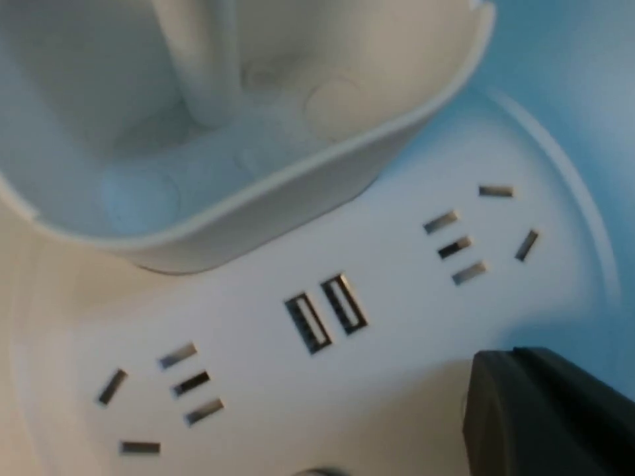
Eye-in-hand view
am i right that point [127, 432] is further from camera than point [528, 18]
nope

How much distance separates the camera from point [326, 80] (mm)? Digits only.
124

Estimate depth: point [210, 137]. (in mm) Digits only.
121

